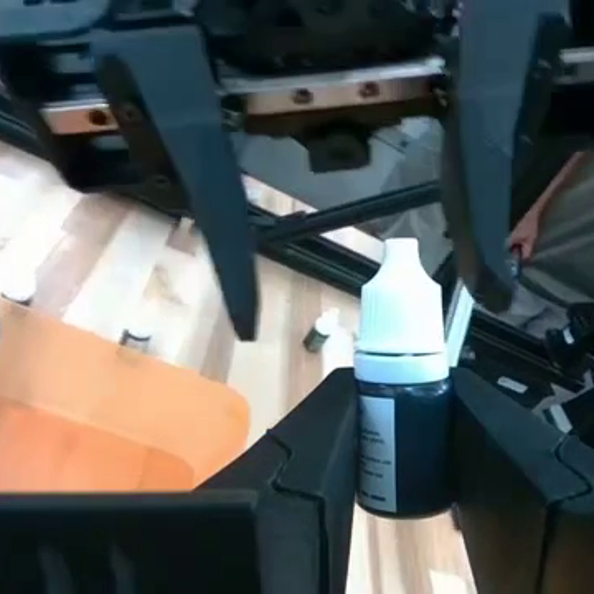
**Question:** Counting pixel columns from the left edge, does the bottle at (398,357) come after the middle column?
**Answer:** Yes

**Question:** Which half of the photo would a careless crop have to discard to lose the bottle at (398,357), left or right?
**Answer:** Right

